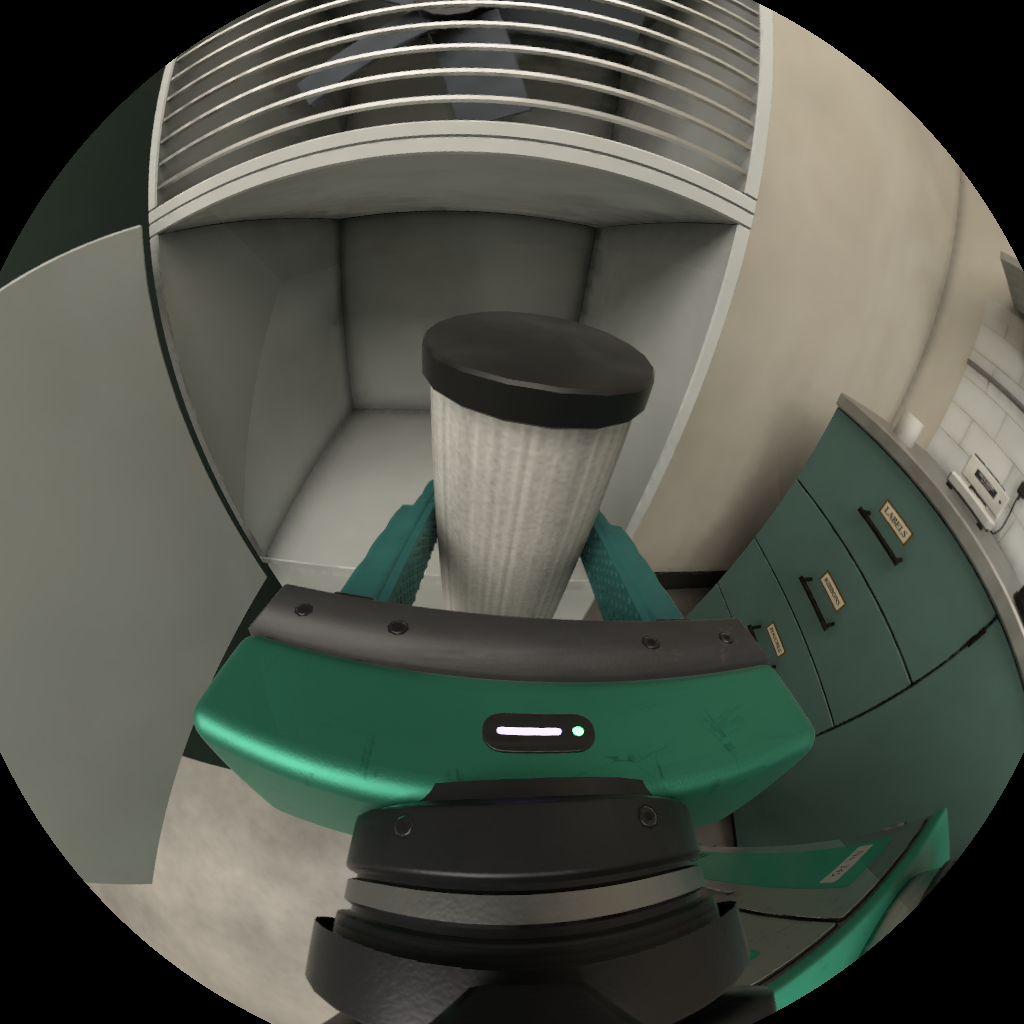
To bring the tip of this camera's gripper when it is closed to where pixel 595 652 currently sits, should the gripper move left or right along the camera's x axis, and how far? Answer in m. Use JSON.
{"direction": "right", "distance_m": 0.020}

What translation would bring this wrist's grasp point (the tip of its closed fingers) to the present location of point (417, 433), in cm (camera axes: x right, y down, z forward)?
(-16.4, -13.3, 36.1)

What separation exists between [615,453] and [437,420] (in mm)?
61

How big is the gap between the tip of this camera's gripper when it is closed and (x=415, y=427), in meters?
0.438

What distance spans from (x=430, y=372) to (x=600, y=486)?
0.225 feet

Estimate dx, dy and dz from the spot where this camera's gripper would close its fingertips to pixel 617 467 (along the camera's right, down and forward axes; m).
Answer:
(0.116, -0.044, 0.150)

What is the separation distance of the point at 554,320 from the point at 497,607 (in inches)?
5.28

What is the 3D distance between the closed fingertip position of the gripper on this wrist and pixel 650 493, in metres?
0.153

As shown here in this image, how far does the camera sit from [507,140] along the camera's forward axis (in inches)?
4.14

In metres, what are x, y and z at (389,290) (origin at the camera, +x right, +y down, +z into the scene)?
(-0.205, -0.370, 0.461)

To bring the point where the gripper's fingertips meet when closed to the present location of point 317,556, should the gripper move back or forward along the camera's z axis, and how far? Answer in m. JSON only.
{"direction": "forward", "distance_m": 0.155}

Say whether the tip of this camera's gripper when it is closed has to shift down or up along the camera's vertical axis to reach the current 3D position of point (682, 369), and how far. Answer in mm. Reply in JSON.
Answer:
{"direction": "up", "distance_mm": 106}

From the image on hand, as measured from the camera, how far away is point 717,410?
65.7 cm

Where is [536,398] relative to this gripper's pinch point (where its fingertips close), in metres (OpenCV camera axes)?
(0.007, -0.023, -0.129)

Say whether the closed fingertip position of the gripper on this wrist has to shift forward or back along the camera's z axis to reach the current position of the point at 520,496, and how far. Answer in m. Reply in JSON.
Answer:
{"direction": "back", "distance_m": 0.102}

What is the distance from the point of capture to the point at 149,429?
14.9 centimetres

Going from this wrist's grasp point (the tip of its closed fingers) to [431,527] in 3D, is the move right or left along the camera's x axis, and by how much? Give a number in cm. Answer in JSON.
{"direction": "left", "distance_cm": 3.7}

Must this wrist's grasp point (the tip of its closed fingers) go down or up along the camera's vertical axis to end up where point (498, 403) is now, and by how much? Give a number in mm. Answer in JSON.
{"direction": "up", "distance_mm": 23}

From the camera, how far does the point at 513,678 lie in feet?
0.200

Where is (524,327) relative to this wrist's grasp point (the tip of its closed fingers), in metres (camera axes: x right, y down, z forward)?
(0.006, -0.066, -0.091)
